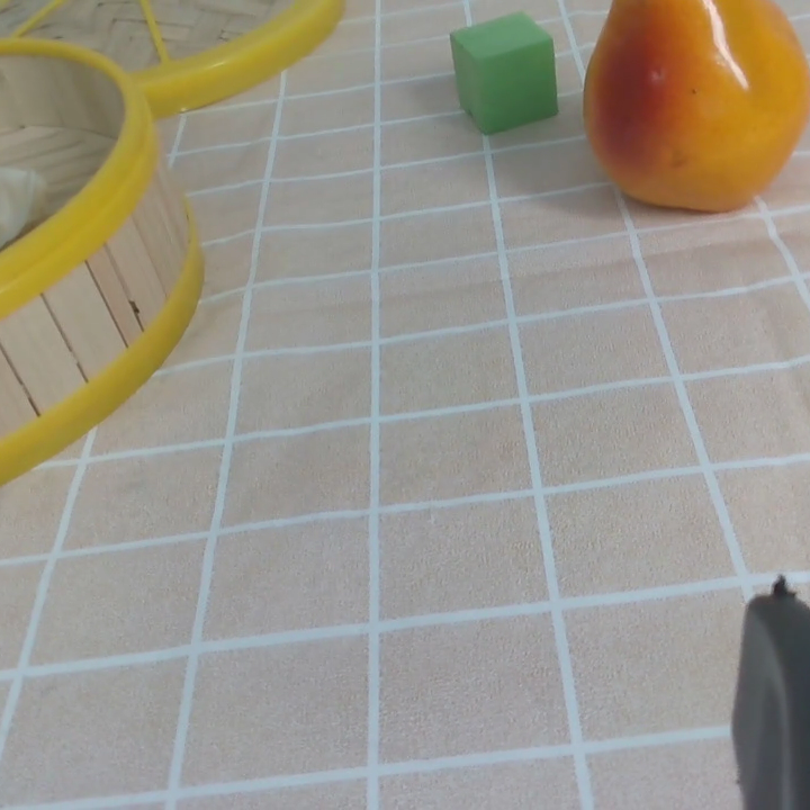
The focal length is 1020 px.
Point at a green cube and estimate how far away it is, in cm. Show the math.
Position in the image: (504, 54)
Opposite edges: (456, 87), (555, 58)
Size in pixels = √((555 − 456)² + (87 − 58)²) = 103 px
Actual size ≈ 4.6 cm
Depth = focal length × actual size / size in pixels = 1020 × 4.6 / 103 = 45.6 cm
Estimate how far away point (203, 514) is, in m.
0.316
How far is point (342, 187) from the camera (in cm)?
44.5
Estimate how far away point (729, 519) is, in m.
0.284
